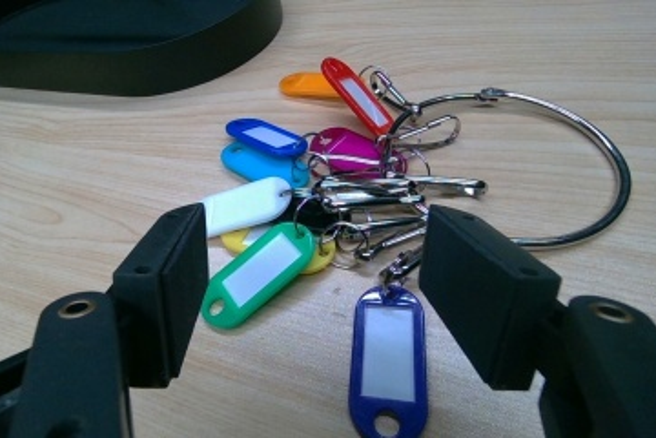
To touch the blue tag at [389, 373] and then the green tag at [254, 278], should the gripper travel to the left or right?
Answer:
left
One person says the green tag at [254, 278] is left of the blue tag at [389, 373] in the camera view; another says right. Which word did the mistaken person use: left or right?
Answer:
right
If you push the black tray at [64, 53] toward the centre of the photo, on which side of it are you, right or left?
Answer:
left
Sliding the camera sideways to get the black tray at [64, 53] out of the shot quickest, which way should it move, right or left?
Answer:
right
